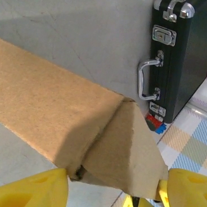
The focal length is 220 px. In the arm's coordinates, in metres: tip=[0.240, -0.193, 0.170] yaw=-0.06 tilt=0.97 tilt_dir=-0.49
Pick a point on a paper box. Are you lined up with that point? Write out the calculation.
Paper box: pixel (40, 102)
Where the gripper would land, going straight down: (107, 173)
Gap right in the picture: about 0.006 m (as if seen from straight overhead; perspective puts the point's pixel left of the landing spot)
Gap up in the picture: about 0.010 m
Picture right, in the arm's axes = (cos(yaw), sin(yaw)) = (cos(-0.06), sin(-0.06)) = (0.998, -0.060)
Picture up, in the arm's axes = (-sin(yaw), cos(yaw)) = (0.060, 0.998)
Move = gap right * picture right + gap up * picture up = 0.006 * (0.998, -0.060) + 0.010 * (0.060, 0.998) = (0.007, 0.010) m
Goal = tip + move = (0.240, -0.193) + (0.007, 0.010) = (0.247, -0.183) m
Distance to move = sqrt(0.007^2 + 0.010^2) = 0.012 m
Lined up (within 0.02 m)? 0.012 < 0.02, so yes
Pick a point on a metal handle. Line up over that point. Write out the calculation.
Metal handle: pixel (141, 79)
Where the gripper would land, going straight down: (107, 173)
Gap right in the picture: about 0.247 m
Gap up in the picture: about -0.187 m (as if seen from straight overhead; perspective puts the point's pixel above the landing spot)
Picture right, in the arm's axes = (cos(yaw), sin(yaw)) = (cos(-0.06), sin(-0.06)) = (0.998, -0.060)
Picture up, in the arm's axes = (-sin(yaw), cos(yaw)) = (0.060, 0.998)
Move = gap right * picture right + gap up * picture up = 0.247 * (0.998, -0.060) + (-0.187) * (0.060, 0.998) = (0.235, -0.201) m
Goal = tip + move = (0.240, -0.193) + (0.235, -0.201) = (0.475, -0.394) m
Distance to move = sqrt(0.235^2 + (-0.201)^2) = 0.309 m
Lined up before the move (within 0.02 m)? 0.309 >= 0.02, so no
